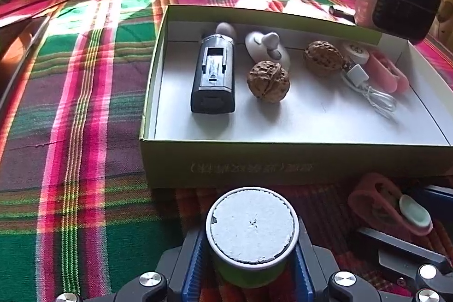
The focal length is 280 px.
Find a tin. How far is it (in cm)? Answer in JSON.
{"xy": [252, 236], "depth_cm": 9.8}
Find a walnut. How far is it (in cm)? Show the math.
Pixel: (268, 81)
Endpoints: (247, 77), (289, 86)
Apparent size = sqrt((289 - 247)**2 + (86 - 77)**2) = 43 px
Actual size ~ 2.8 cm
Depth = focal length * actual size / apparent size = 280 * 2.8 / 43 = 18.2 cm
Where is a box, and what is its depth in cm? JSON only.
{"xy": [311, 157], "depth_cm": 13.1}
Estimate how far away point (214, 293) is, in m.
0.111
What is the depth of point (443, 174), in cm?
17.4
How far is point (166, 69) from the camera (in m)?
0.195
